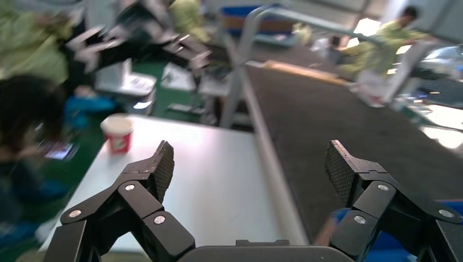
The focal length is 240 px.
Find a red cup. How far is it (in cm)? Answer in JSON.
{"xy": [117, 134], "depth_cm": 75.2}
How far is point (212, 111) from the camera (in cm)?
178.1
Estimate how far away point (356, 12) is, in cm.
494.2
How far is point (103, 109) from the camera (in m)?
2.022
